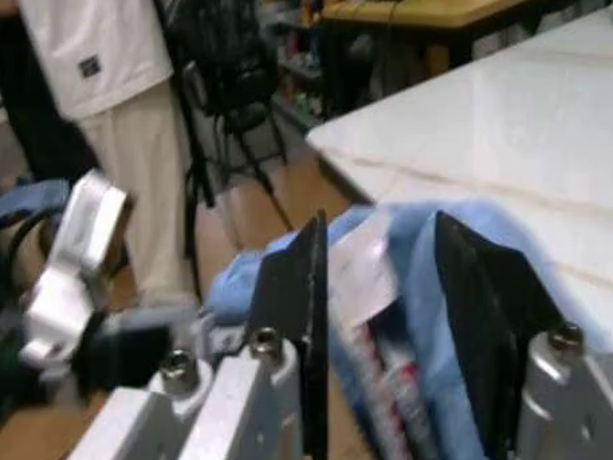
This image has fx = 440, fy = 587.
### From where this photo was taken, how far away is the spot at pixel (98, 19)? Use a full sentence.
The depth at the spot at pixel (98, 19) is 1.061 m.

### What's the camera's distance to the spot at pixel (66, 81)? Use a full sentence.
The depth of the spot at pixel (66, 81) is 1.092 m.

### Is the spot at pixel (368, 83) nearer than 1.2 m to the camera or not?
Nope

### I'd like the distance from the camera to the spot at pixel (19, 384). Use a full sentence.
The spot at pixel (19, 384) has a depth from the camera of 0.241 m.

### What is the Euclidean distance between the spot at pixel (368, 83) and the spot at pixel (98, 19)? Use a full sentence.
Taking depth into account, the spot at pixel (368, 83) and the spot at pixel (98, 19) are 1.410 m apart.

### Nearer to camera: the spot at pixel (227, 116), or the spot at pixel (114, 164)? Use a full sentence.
Of the spot at pixel (227, 116) and the spot at pixel (114, 164), the lower depth value goes to the spot at pixel (114, 164).

